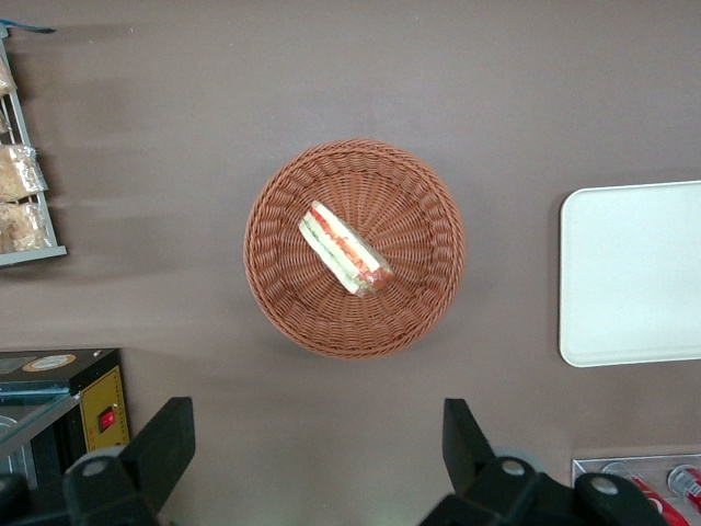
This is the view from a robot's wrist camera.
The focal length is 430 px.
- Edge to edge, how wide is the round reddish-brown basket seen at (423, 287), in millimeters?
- 292 millimeters
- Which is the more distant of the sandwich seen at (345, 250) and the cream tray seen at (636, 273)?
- the cream tray
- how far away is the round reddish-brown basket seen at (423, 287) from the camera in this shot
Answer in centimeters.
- 60.4 centimeters
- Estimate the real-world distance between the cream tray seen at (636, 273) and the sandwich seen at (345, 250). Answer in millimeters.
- 441 millimeters
